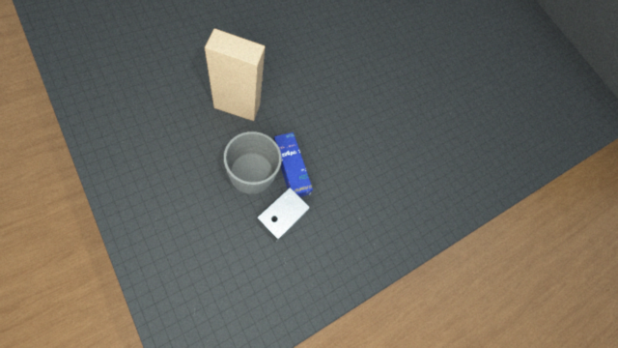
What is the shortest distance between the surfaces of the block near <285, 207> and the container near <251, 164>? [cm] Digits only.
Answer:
3.4
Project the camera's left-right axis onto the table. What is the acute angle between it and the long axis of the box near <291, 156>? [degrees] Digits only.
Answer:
71
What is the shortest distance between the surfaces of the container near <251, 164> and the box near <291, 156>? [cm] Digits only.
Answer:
1.2
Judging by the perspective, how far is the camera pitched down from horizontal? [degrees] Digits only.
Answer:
68
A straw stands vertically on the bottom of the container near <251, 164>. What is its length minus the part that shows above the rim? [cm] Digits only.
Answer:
8.3
